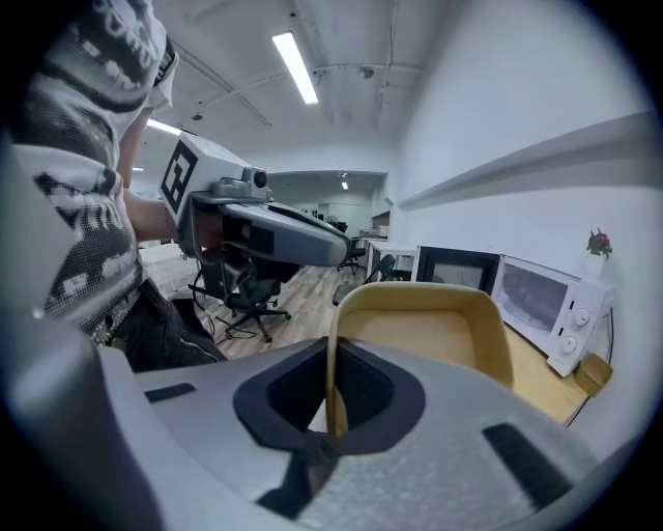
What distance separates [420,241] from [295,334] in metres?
2.028

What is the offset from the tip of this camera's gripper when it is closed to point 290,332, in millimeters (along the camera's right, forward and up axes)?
(-410, 1351, -645)

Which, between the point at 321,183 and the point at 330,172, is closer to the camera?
the point at 330,172

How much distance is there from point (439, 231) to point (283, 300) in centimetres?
214.1

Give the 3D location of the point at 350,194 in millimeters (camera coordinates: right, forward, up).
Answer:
(576, 4678, 2146)

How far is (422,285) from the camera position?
5.05 inches

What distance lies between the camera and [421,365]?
0.064m

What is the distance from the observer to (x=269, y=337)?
4.217 ft

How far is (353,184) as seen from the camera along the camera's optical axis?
4.554 metres

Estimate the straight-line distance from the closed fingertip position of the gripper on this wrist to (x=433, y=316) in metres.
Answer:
0.113

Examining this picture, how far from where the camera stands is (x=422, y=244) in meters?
2.000

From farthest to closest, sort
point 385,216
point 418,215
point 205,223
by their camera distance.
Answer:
point 385,216
point 418,215
point 205,223

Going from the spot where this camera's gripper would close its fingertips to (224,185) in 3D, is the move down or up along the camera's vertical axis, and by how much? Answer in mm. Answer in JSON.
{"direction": "up", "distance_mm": 120}

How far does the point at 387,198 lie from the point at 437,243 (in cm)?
198.0

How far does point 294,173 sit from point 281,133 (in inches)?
41.57

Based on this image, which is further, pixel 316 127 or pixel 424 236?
pixel 316 127

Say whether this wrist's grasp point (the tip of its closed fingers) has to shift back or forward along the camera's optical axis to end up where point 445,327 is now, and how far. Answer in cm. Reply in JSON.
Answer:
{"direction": "forward", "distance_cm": 2.5}

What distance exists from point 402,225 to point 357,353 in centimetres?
332.5

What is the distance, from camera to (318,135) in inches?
114.12

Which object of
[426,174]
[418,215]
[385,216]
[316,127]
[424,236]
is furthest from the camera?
[385,216]

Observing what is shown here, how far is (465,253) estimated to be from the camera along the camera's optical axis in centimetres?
47.9

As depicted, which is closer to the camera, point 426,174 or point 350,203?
point 426,174

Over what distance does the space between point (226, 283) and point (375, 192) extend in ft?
16.629

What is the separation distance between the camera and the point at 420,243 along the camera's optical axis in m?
2.076

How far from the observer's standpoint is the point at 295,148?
305.7 centimetres

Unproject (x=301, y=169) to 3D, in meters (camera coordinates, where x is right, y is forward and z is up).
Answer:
(-0.688, 3.204, 2.105)

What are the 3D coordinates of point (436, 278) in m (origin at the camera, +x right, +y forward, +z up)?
(0.408, 0.545, -0.062)
